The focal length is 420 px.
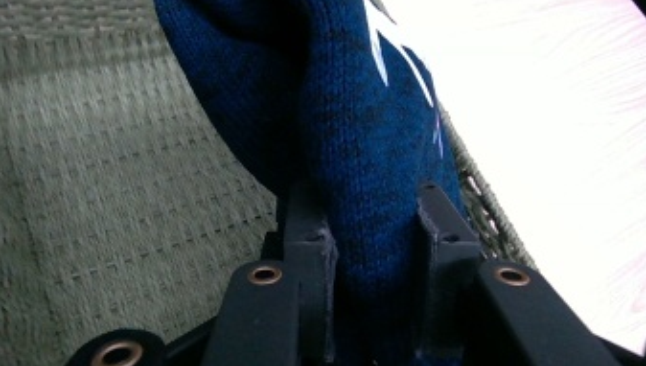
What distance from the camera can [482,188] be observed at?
0.247 m

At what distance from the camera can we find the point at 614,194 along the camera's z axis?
44.4cm

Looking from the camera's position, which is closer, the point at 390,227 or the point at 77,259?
the point at 390,227

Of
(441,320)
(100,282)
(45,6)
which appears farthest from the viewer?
(45,6)

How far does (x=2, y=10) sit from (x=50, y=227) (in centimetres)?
15.8

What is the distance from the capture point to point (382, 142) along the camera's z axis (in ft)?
0.285

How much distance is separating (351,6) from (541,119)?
0.439 m

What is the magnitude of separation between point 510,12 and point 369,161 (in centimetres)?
53.3

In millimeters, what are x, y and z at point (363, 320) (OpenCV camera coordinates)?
(9, 30, 89)

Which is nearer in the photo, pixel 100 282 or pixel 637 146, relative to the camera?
pixel 100 282

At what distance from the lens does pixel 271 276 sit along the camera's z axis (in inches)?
2.91

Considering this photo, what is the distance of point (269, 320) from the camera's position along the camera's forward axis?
61mm

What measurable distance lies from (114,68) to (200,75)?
278 mm

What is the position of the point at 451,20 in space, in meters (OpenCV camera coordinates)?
(0.149, -0.189, 0.481)

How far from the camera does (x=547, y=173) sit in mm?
428

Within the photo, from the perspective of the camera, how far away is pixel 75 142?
0.993 ft

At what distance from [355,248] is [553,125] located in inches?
17.96

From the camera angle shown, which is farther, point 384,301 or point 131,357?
point 384,301

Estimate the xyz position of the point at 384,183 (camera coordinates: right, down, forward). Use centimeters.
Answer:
(1.3, 0.0, 8.6)

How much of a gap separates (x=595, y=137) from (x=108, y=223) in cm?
50.3

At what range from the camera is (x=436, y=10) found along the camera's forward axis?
0.479 m

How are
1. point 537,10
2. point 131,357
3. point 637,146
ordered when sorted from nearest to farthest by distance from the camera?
point 131,357, point 637,146, point 537,10

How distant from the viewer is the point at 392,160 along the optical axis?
0.088m
